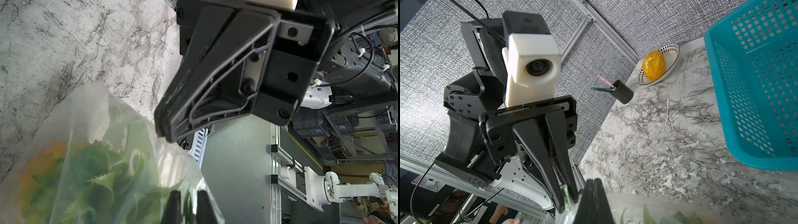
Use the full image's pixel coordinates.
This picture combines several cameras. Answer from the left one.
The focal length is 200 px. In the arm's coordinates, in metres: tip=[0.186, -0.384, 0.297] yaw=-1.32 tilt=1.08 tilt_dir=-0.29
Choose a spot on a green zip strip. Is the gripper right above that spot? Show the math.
Green zip strip: at (188, 203)
Where the gripper would land: (48, 183)
Offset right in the image ≈ -0.003 m
Offset up in the image ≈ -0.001 m
Image right, in the arm's axes = (cos(yaw), sin(yaw)) = (cos(-1.32), sin(-1.32)) = (0.248, -0.969)
Image up, in the arm's axes = (-sin(yaw), cos(yaw)) = (0.969, 0.248)
Move = offset right · image right + offset up · image up = -0.003 · (0.248, -0.969) + (-0.001) · (0.969, 0.248) = (-0.002, 0.003) m
Target = tip + move = (0.186, -0.384) + (-0.002, 0.003) = (0.184, -0.381) m
Length of the move = √((-0.002)² + 0.003²) = 0.004 m
Lined up (within 0.02 m)? 0.004 < 0.02, so yes
